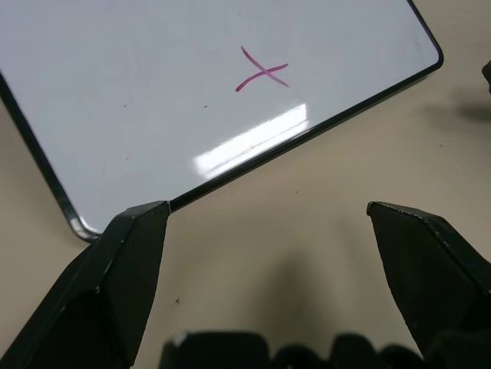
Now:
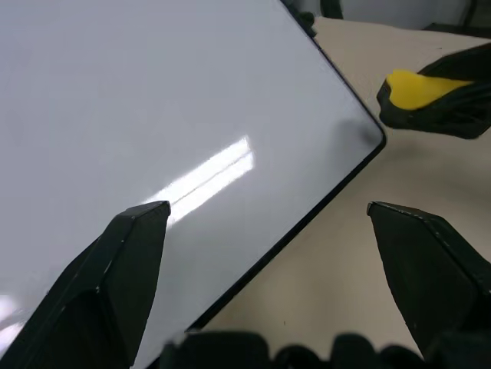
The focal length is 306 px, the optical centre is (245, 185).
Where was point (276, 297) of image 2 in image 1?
[309, 164]
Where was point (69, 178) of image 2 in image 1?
[156, 33]
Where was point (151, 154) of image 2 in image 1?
[221, 27]
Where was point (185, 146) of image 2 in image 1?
[250, 26]
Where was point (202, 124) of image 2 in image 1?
[268, 11]
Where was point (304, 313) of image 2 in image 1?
[332, 179]
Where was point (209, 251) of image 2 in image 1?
[258, 113]
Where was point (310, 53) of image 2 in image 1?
out of view
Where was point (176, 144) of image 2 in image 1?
[243, 23]
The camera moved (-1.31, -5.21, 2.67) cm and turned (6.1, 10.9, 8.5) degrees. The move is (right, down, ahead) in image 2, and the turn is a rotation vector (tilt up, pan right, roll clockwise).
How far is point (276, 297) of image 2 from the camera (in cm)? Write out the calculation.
In image 1: (309, 164)
Lens distortion: small
With the camera's turn undone = (309, 164) rotated by (-6.1, -10.9, -8.5) degrees = (249, 192)
Parallax in y = 192 - 297 = -105 px
Pixels from centre = 192 - 185 = 7 px
Depth = (focal length * move down - pixels from centre * move ahead) / parallax = (306 * (-5.21) - 7 * 2.67) / (-105) = (-1594.26 - 18.69) / (-105) = -1612.95 / (-105) = 15.4 cm
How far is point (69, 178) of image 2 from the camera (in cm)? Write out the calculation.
In image 1: (156, 33)
Lens distortion: small
With the camera's turn undone = (156, 33) rotated by (-6.1, -10.9, -8.5) degrees = (74, 80)
Parallax in y = 80 - 178 = -98 px
Pixels from centre = 80 - 185 = -105 px
Depth = (focal length * move down - pixels from centre * move ahead) / parallax = (306 * (-5.21) - (-105) * 2.67) / (-98) = (-1594.26 - (-280.35)) / (-98) = -1313.91 / (-98) = 13.4 cm
